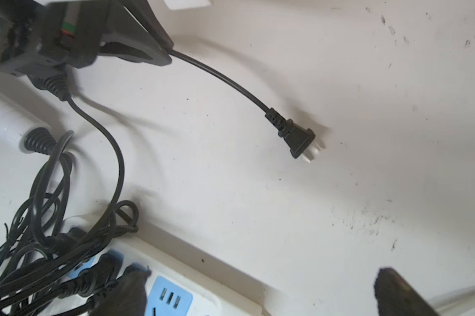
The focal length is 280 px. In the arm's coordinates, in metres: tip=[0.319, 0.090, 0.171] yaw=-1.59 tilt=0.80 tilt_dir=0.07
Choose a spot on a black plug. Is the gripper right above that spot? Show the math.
Black plug: pixel (298, 136)
Spot straight below the gripper: (273, 255)
Gap right in the picture ≈ 0.025 m
Gap up in the picture ≈ 0.094 m
Picture right, in the arm's axes = (cos(yaw), sin(yaw)) = (cos(-1.59), sin(-1.59)) = (-0.019, -1.000)
Picture up, in the arm's axes = (-sin(yaw), cos(yaw)) = (1.000, -0.019)
Move = gap right × picture right + gap up × picture up = 0.025 × (-0.019, -1.000) + 0.094 × (1.000, -0.019) = (0.094, -0.027) m
Goal = tip + move = (0.319, 0.090) + (0.094, -0.027) = (0.413, 0.063) m
Length of the move = √(0.094² + (-0.027)²) = 0.098 m
Lined up (within 0.02 m)? 0.098 ≥ 0.02, so no
